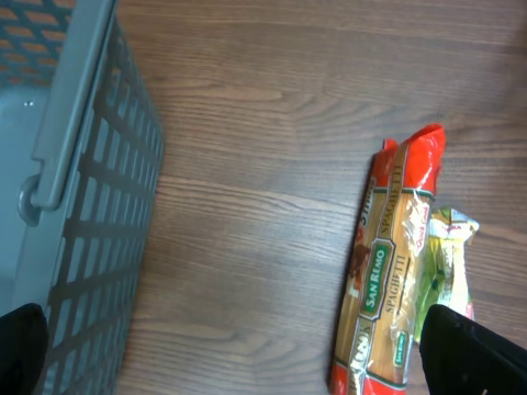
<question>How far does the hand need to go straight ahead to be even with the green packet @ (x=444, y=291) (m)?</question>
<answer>About 0.193 m.</answer>
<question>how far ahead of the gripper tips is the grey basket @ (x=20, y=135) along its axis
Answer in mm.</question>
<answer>About 362 mm.</answer>
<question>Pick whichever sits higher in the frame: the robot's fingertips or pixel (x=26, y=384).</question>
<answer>The robot's fingertips are higher in the frame.</answer>
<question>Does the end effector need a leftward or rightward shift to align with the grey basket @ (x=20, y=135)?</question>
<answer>Going by the photo, left.</answer>
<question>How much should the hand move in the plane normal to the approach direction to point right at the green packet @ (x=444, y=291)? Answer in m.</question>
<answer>Move 0.205 m to the right and 0.155 m down.</answer>
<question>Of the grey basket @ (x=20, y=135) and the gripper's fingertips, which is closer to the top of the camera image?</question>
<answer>The grey basket @ (x=20, y=135) is nearer the top of the camera image than the gripper's fingertips.</answer>
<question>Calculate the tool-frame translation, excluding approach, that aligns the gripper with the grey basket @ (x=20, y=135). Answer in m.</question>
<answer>The alignment correction needed for the grey basket @ (x=20, y=135) in the gripper's own frame is 0.262 m to the left and 0.052 m down.</answer>
